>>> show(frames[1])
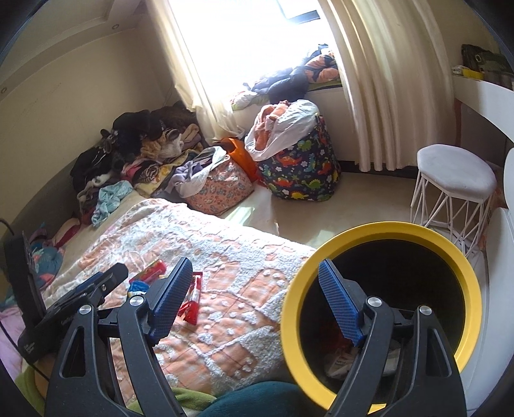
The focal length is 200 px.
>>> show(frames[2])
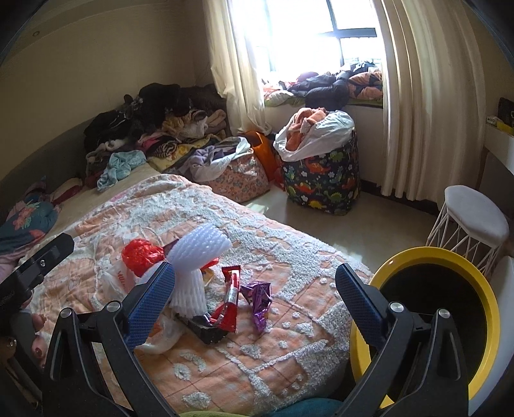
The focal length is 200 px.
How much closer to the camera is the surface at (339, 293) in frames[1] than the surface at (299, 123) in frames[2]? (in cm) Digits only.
95.5
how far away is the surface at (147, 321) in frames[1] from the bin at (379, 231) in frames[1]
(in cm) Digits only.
29.8
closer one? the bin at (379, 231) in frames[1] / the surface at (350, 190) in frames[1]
bin at (379, 231) in frames[1]
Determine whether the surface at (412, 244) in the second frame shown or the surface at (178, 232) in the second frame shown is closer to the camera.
surface at (178, 232) in the second frame shown
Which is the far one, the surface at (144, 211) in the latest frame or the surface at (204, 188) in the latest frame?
surface at (204, 188) in the latest frame
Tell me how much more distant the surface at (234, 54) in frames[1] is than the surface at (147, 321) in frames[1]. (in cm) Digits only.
144.3
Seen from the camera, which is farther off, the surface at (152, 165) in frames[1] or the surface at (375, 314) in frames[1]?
surface at (152, 165) in frames[1]
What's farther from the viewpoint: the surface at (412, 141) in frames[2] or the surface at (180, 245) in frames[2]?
surface at (412, 141) in frames[2]
